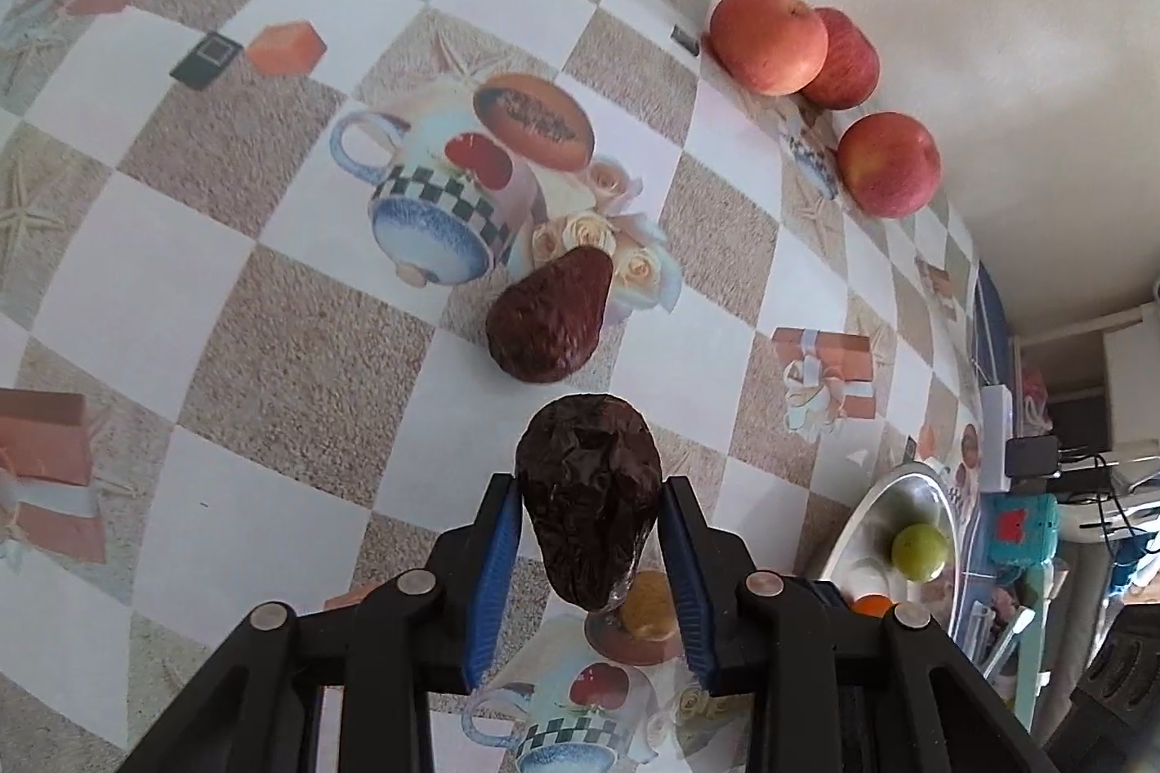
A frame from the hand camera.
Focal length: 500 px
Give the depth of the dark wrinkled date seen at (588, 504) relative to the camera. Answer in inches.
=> Maybe 4.1 inches.
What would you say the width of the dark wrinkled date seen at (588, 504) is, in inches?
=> That'd be about 1.3 inches.
